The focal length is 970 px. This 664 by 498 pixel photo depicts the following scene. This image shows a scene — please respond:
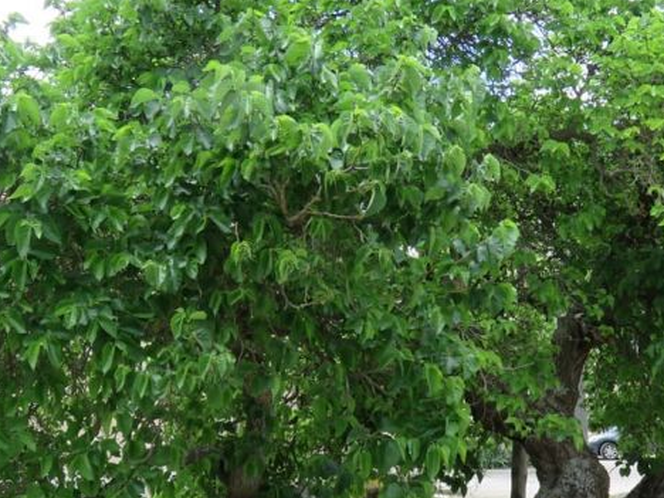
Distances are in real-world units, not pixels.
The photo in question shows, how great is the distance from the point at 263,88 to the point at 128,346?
1.17 metres

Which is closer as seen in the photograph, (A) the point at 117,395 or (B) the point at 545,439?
(A) the point at 117,395

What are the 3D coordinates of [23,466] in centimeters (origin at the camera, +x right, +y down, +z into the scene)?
(-138, 97, 437)

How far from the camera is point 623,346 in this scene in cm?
827

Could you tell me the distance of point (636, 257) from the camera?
25.4 feet

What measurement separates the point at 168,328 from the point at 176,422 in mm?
651

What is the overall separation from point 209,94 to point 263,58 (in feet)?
2.63

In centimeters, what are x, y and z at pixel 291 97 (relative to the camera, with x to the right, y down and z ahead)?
(-17, -63, 409)

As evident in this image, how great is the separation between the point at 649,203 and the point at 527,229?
974 millimetres

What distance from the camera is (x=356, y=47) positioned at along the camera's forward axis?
545 cm

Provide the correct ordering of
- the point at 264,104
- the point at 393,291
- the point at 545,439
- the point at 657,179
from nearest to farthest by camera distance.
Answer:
the point at 264,104
the point at 393,291
the point at 657,179
the point at 545,439

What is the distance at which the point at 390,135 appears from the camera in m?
3.70

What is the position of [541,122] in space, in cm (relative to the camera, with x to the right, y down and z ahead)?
(146, -88, 677)

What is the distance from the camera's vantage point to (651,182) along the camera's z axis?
22.0 ft

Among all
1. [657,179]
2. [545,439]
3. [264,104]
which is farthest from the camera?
[545,439]

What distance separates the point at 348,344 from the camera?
449 centimetres

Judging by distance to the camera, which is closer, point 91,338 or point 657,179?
point 91,338

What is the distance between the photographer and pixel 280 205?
408cm

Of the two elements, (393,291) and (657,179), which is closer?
(393,291)

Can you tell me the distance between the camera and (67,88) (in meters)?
5.35

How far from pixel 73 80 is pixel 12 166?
3.79 feet

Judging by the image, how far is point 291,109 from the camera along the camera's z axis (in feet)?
13.4

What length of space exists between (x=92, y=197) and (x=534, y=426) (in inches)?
180
